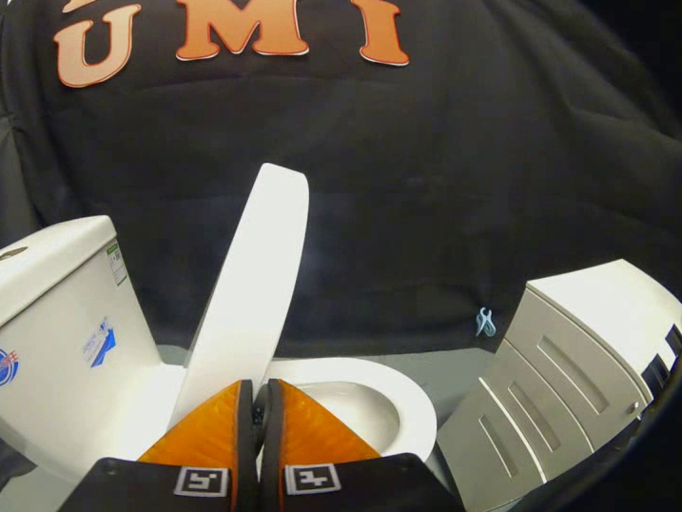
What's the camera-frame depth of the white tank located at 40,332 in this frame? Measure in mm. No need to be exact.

199 millimeters

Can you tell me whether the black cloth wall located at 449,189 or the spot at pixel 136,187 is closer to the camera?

the spot at pixel 136,187

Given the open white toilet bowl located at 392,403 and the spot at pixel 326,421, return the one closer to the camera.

the spot at pixel 326,421

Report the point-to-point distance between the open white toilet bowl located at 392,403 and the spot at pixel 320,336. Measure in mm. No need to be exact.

797 millimeters

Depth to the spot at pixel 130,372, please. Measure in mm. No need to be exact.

379 millimeters

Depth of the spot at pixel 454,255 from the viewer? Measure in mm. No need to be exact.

1214 millimeters

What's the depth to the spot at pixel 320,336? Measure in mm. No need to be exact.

1252 millimeters

